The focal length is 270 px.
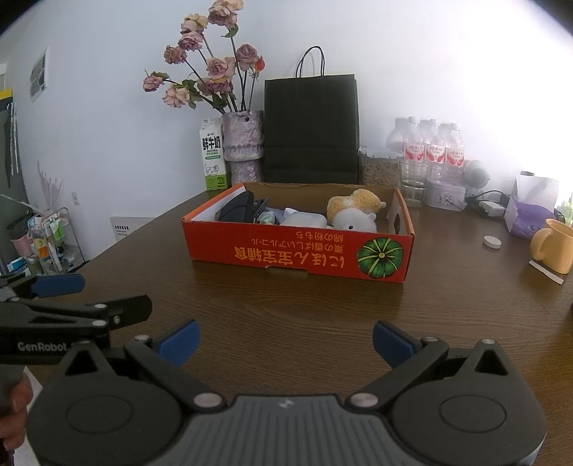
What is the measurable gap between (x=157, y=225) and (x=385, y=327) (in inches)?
23.39

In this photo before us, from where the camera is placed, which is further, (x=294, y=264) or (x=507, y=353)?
(x=294, y=264)

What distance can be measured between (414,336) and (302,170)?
1.834ft

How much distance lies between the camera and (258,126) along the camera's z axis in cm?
69.2

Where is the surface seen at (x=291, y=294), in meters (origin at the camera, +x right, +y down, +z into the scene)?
(0.006, 0.045, 0.331)

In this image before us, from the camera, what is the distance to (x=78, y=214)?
1321mm

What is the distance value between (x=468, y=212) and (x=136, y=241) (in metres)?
0.816

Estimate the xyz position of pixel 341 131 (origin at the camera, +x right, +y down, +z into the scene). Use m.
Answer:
(0.137, -0.321, 0.612)

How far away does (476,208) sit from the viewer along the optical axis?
590 mm

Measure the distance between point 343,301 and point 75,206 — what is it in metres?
1.786

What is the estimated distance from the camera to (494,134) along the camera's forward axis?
21.42 inches

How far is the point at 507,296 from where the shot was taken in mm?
282

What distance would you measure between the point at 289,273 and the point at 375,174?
1.408ft

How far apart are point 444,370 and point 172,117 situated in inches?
42.83

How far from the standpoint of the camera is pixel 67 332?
0.268 ft

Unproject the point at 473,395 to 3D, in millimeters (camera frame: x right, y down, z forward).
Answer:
(47, 34, 48)

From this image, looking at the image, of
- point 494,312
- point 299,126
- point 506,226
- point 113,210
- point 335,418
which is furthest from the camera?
point 113,210

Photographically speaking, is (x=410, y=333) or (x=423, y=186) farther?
(x=423, y=186)

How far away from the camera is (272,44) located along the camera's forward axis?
626 millimetres

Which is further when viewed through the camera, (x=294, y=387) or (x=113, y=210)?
(x=113, y=210)

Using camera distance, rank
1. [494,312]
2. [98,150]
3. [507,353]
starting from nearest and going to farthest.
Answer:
[507,353], [494,312], [98,150]

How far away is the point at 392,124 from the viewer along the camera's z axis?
0.656 m

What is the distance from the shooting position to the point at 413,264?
0.375 meters
